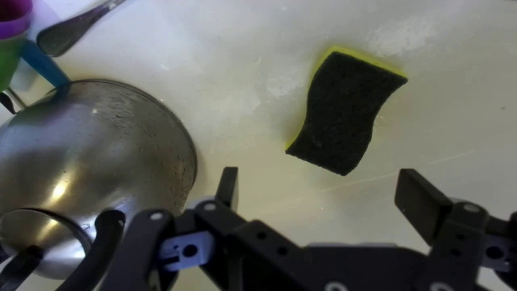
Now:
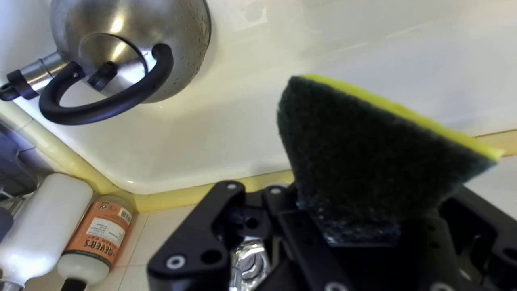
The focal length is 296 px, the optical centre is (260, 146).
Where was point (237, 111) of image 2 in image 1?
hidden
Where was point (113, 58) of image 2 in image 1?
[37, 240]
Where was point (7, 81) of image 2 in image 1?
out of view
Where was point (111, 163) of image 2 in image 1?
out of view
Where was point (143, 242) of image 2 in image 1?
out of view
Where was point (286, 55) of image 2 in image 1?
[294, 185]
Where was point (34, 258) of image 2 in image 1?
out of view
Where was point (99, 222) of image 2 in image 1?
out of view
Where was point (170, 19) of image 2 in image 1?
[124, 175]
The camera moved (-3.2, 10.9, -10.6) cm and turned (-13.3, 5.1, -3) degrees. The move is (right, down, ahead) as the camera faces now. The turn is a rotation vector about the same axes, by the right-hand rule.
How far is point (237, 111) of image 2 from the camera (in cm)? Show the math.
Same point in image 1: hidden, so can't triangulate
Depth ≈ 50.7 cm
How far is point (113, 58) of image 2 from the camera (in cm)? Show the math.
Same point in image 1: (37, 240)
Lens distortion: small
Corrected for the turn = (37, 240) rotated by (13.3, -5.1, 3) degrees = (0, 160)
Disparity in x = 0 - 113 = -113 px
Pixels from centre = 0 - 260 = -260 px
Depth = (focal length * move right - pixels from centre * move ahead) / disparity = (296 * (-3.2) - (-260) * (-10.6)) / (-113) = (-947.2 - 2756) / (-113) = -3703.2 / (-113) = 32.8 cm
